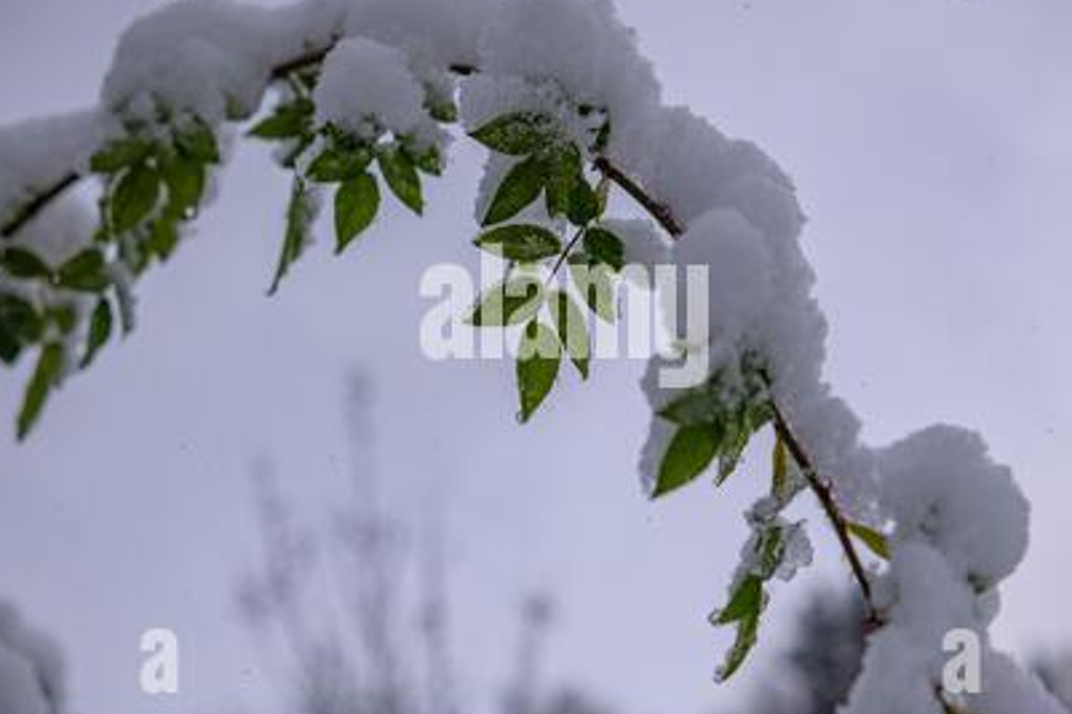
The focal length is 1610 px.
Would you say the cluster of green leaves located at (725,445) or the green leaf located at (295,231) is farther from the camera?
The green leaf.
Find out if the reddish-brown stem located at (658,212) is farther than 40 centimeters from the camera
Yes.
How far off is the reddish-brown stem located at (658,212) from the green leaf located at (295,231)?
15.2 centimeters.
